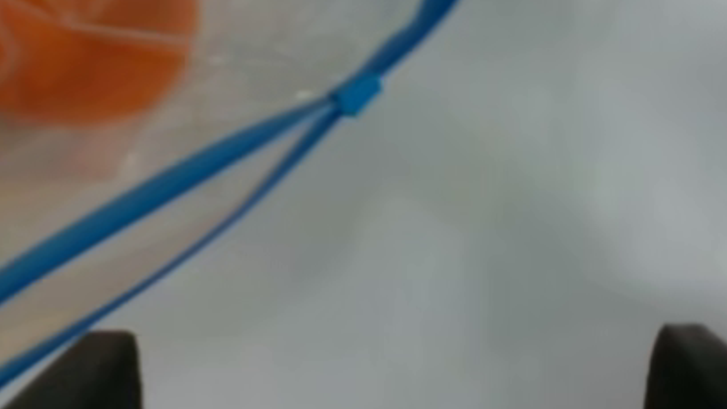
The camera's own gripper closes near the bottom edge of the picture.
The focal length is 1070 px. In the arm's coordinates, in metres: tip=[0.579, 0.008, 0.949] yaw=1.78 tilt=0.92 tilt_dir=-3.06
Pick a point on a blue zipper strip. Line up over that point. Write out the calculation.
Blue zipper strip: pixel (144, 210)
Going straight down, the gripper lands: below the image
Gap right in the image ≈ -0.041 m
Gap up in the image ≈ 0.108 m
Image right, in the arm's axes = (cos(yaw), sin(yaw)) = (cos(1.78), sin(1.78)) = (-0.208, 0.978)
Image up, in the arm's axes = (-sin(yaw), cos(yaw)) = (-0.978, -0.208)
Move = gap right * image right + gap up * image up = -0.041 * (-0.208, 0.978) + 0.108 * (-0.978, -0.208) = (-0.097, -0.063) m
New position = tip + move = (0.579, 0.008) + (-0.097, -0.063) = (0.482, -0.055) m
Distance to move = sqrt((-0.097)^2 + (-0.063)^2) = 0.116 m
Lined up to begin with (within 0.02 m)? 0.116 >= 0.02, so no
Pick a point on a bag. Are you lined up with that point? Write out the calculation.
Bag: pixel (233, 13)
Going straight down, the gripper lands: below the image
Gap right in the image ≈ -0.017 m
Gap up in the image ≈ 0.183 m
Image right, in the arm's axes = (cos(yaw), sin(yaw)) = (cos(1.78), sin(1.78)) = (-0.208, 0.978)
Image up, in the arm's axes = (-sin(yaw), cos(yaw)) = (-0.978, -0.208)
Move = gap right * image right + gap up * image up = -0.017 * (-0.208, 0.978) + 0.183 * (-0.978, -0.208) = (-0.175, -0.055) m
New position = tip + move = (0.579, 0.008) + (-0.175, -0.055) = (0.404, -0.047) m
Distance to move = sqrt((-0.175)^2 + (-0.055)^2) = 0.183 m
Lined up (within 0.02 m)? 0.183 >= 0.02, so no
